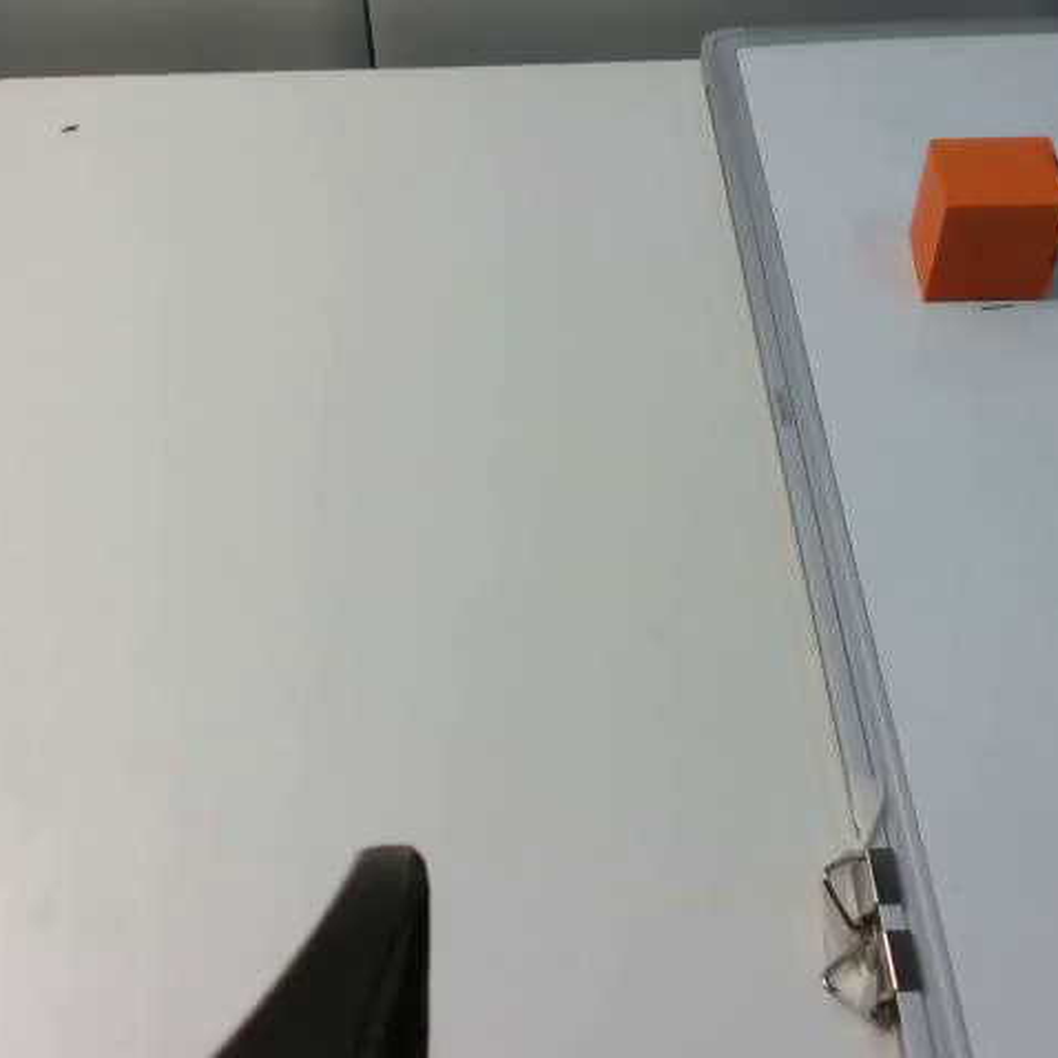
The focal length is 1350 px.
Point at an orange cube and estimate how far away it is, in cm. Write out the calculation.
Pixel: (990, 218)
Edges: (992, 138), (992, 302)
Span in pixels = 302 - 138 = 164 px
True span ~ 6.7 cm
Distance from the camera = focal length * true span / span in pixels = 1350 * 6.7 / 164 = 55.2 cm
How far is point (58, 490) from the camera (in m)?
0.55
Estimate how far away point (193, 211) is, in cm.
67.0
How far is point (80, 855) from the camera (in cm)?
43.8
